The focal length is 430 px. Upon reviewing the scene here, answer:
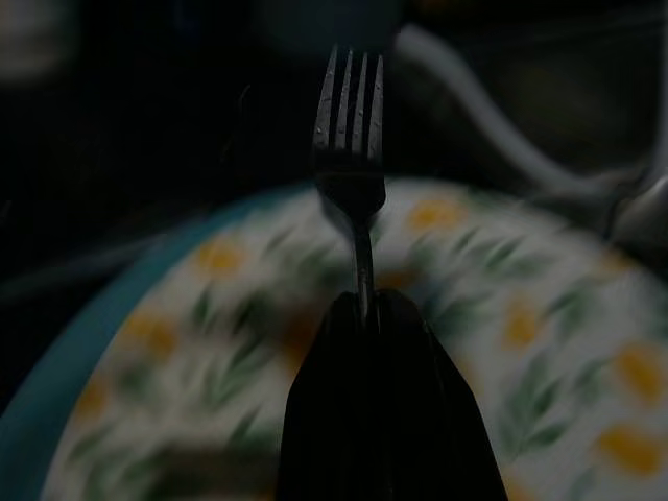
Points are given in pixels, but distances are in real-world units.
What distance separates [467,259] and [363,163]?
0.052m

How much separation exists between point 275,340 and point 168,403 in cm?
3.6

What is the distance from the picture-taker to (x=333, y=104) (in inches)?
5.88

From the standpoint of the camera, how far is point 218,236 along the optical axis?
15.8cm

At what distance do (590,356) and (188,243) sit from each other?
0.131m

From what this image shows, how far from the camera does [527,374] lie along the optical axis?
127 millimetres

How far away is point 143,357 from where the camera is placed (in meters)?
0.135

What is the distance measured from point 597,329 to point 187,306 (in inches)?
5.45

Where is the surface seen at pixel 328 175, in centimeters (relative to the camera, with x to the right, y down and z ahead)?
(-0.3, -2.4, 14.0)

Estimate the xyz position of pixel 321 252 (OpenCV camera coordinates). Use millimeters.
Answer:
(-5, 1, 149)

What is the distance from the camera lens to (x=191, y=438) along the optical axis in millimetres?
121

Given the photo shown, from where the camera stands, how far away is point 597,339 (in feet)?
0.456

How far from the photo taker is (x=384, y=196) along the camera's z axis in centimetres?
13.9

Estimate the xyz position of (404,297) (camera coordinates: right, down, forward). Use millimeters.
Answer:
(16, 12, 103)

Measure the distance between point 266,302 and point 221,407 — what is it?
1.41 inches

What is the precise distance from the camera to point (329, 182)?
0.138 metres

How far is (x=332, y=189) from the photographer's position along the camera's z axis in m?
0.136

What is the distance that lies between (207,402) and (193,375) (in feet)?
0.033
